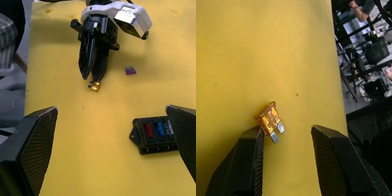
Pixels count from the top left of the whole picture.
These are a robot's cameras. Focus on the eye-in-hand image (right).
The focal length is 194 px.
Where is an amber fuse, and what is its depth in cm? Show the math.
Location: (270, 121)
Endpoints: (263, 107), (280, 133)
Size in the image = sqrt((280 - 263)^2 + (133 - 107)^2) = 31 px
Real size ≈ 1.7 cm
Depth = focal length * real size / size in the image = 194 * 1.7 / 31 = 10.6 cm
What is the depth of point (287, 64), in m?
0.142
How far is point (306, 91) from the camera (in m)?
0.150
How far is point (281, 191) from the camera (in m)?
0.092
